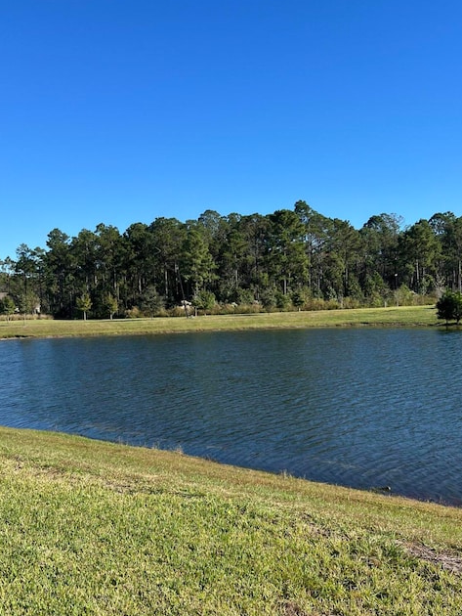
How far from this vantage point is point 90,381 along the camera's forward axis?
24.7 m

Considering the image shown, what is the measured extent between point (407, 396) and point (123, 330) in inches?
1679

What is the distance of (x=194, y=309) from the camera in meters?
76.3

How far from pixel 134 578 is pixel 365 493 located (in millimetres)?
6312

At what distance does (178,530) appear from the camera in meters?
5.42

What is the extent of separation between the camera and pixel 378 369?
2575cm

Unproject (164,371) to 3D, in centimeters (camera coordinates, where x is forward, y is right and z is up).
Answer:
(2760, -370, -355)

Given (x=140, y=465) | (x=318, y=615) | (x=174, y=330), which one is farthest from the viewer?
(x=174, y=330)

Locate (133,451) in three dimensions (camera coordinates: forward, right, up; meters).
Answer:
(11.95, -2.38, -3.51)

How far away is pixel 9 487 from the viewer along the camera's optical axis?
273 inches

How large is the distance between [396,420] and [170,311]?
64.3 m

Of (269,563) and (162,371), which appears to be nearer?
(269,563)

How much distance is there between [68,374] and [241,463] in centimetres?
1774

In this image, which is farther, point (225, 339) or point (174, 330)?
point (174, 330)

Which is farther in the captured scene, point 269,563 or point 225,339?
point 225,339

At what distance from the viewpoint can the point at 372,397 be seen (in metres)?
19.1

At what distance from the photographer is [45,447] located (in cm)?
1104

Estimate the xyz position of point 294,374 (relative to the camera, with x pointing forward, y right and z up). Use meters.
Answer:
(25.15, 3.17, -3.36)

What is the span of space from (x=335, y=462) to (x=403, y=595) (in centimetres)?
816

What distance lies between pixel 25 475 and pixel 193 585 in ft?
14.7

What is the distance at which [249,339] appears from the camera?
4545cm

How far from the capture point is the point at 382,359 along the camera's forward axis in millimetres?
29276

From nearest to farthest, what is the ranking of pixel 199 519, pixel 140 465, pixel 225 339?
pixel 199 519
pixel 140 465
pixel 225 339
